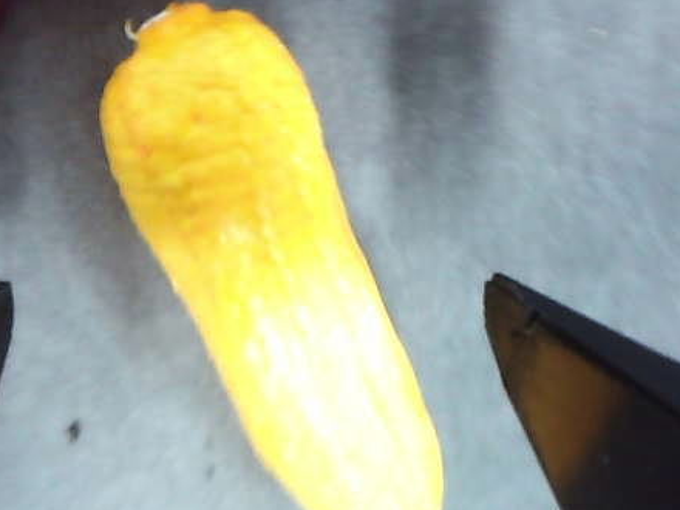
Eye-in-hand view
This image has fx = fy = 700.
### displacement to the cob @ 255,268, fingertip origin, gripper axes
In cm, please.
right: 0.1 cm, then up: 0.3 cm, then forward: 0.7 cm

